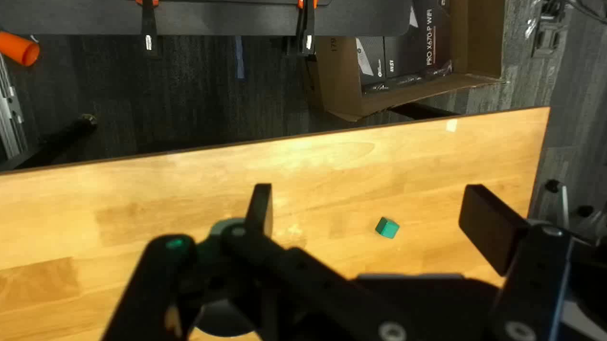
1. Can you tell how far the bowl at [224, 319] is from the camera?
64.9 cm
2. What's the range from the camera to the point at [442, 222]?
75.7 cm
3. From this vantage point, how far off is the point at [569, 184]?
195.4 cm
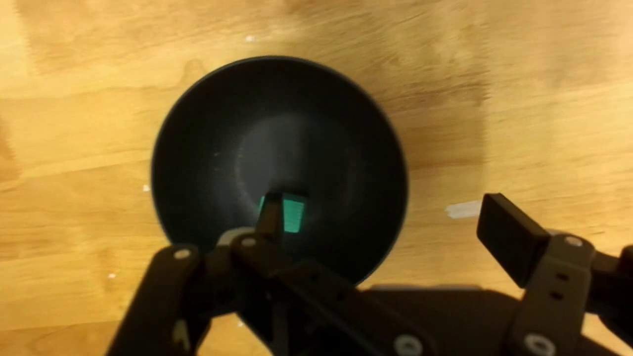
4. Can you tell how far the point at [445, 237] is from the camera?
29.5 cm
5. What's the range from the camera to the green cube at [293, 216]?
28.1 cm
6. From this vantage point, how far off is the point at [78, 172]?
32.0 cm
